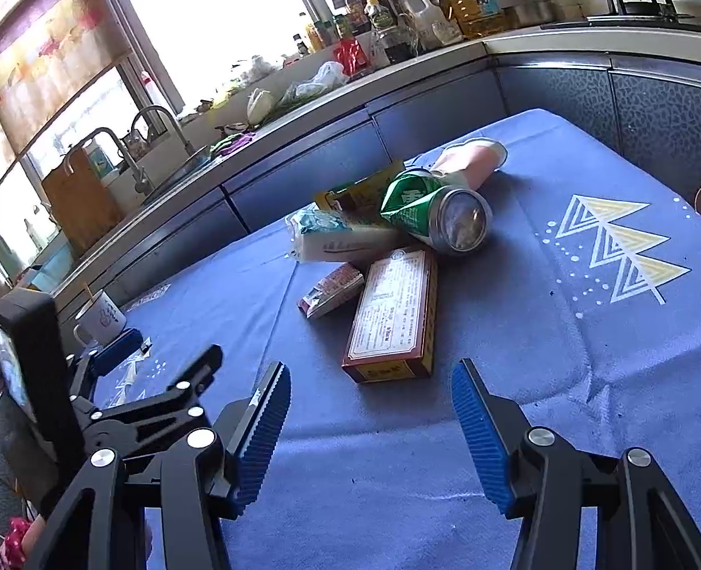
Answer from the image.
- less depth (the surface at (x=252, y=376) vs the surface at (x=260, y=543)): The surface at (x=260, y=543).
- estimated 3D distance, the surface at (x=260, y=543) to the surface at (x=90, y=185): 55.5 inches.
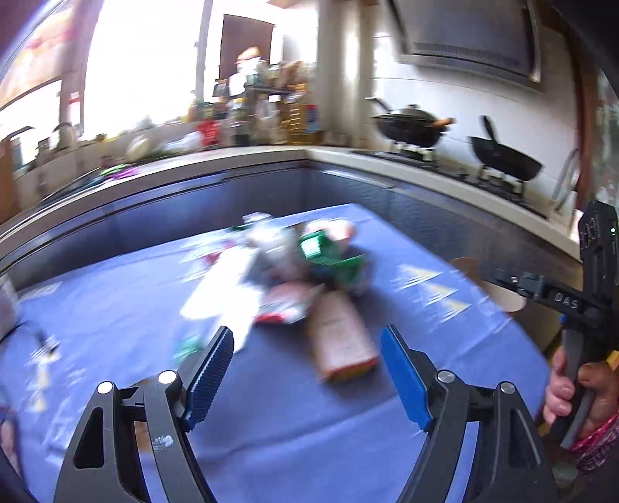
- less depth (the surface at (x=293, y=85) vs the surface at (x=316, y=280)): The surface at (x=316, y=280).
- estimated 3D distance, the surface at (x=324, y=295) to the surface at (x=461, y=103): 46.5 inches.
